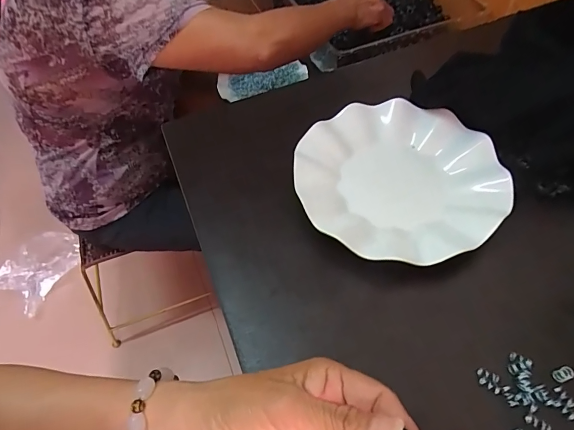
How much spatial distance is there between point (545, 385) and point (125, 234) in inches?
27.22

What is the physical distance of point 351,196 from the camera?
36.0 cm

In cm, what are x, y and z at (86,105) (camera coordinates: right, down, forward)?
(-31.6, -17.3, 59.8)

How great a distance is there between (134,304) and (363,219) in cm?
99.6

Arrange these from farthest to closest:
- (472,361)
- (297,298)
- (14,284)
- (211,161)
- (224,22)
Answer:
(14,284), (224,22), (211,161), (297,298), (472,361)

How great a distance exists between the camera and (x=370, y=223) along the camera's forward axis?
340 mm

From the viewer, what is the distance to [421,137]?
388 millimetres

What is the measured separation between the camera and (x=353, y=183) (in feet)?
1.201

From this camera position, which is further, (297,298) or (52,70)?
(52,70)

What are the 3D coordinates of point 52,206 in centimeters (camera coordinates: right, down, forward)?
(-44.4, -1.6, 71.7)

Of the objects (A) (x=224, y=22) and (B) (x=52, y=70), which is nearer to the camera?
(A) (x=224, y=22)

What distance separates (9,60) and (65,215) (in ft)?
0.928

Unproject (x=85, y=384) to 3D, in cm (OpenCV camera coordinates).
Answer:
(-14.3, 12.1, 26.9)

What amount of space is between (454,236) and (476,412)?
5.09 inches

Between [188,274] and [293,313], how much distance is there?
2.884 feet

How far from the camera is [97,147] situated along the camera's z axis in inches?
25.56

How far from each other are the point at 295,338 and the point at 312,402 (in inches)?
4.00

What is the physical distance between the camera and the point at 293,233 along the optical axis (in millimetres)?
370

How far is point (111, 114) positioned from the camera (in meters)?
0.624

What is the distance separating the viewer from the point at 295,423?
0.194 m

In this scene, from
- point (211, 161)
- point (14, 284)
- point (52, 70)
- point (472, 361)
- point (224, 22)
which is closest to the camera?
point (472, 361)

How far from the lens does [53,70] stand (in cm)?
55.3
